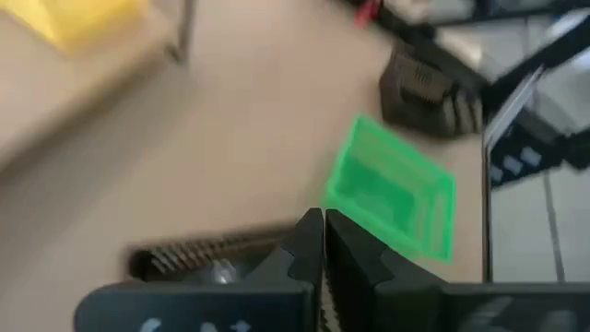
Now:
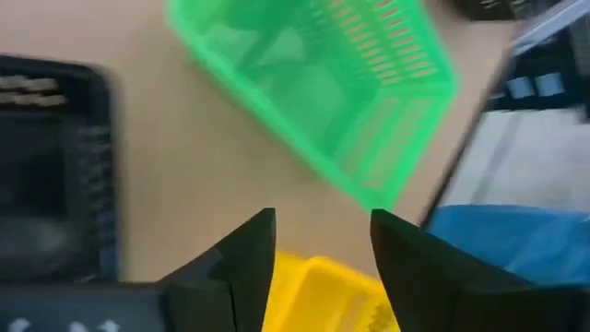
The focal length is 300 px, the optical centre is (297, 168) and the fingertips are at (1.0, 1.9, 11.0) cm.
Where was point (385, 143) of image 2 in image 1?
[432, 222]
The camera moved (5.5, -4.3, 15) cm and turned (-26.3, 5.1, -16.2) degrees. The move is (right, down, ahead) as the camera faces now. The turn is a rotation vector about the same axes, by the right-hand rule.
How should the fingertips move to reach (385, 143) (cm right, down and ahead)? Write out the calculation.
In image 1: (432, 222)
Lens distortion: small, but there's too little parallax to triangulate reliably
Depth: about 20.8 cm
Right of the camera = (x - centre x) * depth / focal length = (385 - 297) * 20.8 / 300 = 6.1 cm
Down from the camera = (y - centre y) * depth / focal length = (143 - 168) * 20.8 / 300 = -1.7 cm
From the fingertips = (right, down, depth) - fingertips = (6.1, -1.7, 20.8) - (1.0, 1.9, 11.0) = (5.1, -3.6, 9.8) cm
Between the fingers? no
